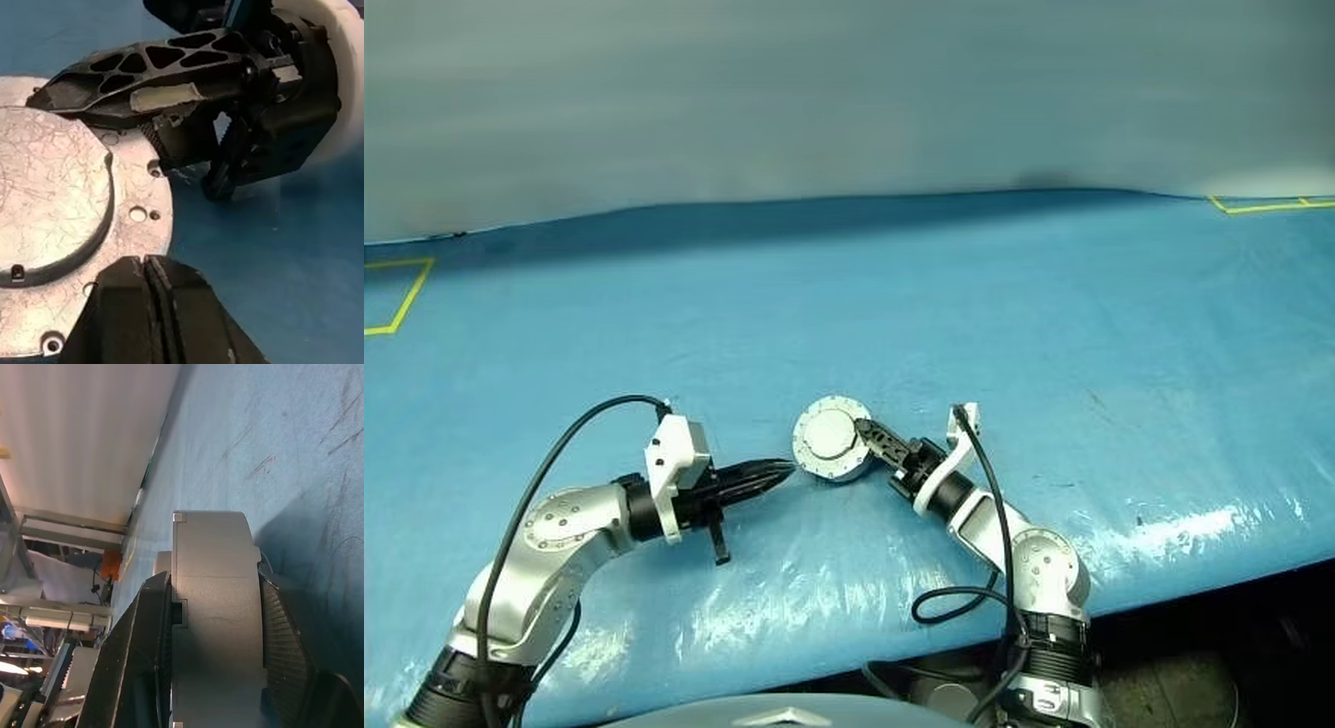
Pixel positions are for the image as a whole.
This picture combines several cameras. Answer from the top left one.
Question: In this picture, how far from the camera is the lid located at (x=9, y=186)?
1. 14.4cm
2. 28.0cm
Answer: 1. 14.4cm

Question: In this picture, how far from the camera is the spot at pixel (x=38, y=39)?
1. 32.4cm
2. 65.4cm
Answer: 1. 32.4cm

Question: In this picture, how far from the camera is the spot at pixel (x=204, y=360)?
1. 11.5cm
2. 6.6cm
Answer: 2. 6.6cm

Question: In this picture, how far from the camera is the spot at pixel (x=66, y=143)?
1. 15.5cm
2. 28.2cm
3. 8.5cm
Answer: 1. 15.5cm

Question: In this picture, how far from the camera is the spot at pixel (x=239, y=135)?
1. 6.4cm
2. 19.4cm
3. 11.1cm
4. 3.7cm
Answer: 2. 19.4cm

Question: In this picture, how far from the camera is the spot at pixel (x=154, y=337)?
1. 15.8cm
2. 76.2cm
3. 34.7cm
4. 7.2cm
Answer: 4. 7.2cm

